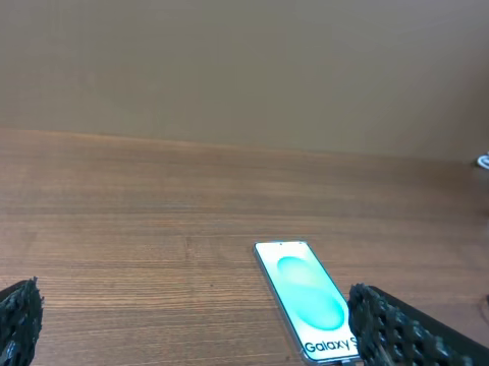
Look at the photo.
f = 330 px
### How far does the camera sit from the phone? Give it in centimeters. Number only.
33.3

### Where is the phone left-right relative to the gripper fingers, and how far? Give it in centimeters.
right 10.4

